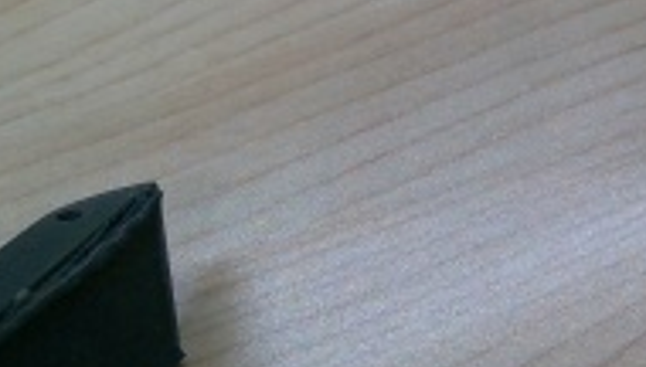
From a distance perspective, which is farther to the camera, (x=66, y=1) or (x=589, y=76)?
(x=66, y=1)

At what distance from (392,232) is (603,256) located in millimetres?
29

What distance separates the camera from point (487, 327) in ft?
0.313

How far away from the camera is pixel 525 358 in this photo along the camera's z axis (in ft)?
0.305

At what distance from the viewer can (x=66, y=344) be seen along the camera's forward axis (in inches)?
2.87

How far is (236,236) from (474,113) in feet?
0.127

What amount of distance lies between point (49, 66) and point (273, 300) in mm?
54

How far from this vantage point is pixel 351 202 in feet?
0.349

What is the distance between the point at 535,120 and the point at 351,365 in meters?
0.044

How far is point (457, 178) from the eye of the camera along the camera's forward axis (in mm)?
105

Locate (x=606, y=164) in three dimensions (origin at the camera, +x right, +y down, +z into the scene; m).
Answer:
(0.041, -0.003, 0.102)

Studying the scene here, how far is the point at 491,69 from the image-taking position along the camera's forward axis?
11.2 cm

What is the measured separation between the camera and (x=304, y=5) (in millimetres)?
123

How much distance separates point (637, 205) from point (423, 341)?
36 millimetres

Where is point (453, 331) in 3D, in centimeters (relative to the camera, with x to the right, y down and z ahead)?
(1.7, 1.9, 9.6)

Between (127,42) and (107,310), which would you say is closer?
(107,310)

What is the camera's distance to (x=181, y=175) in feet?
0.370

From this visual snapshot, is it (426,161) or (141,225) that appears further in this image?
(426,161)

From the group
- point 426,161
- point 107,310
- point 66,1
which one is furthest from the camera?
point 66,1

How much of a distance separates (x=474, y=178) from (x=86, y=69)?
0.207ft

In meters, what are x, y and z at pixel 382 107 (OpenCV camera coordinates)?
(0.009, -0.012, 0.112)

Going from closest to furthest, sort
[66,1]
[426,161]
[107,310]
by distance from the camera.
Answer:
[107,310] → [426,161] → [66,1]

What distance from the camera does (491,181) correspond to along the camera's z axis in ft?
0.341
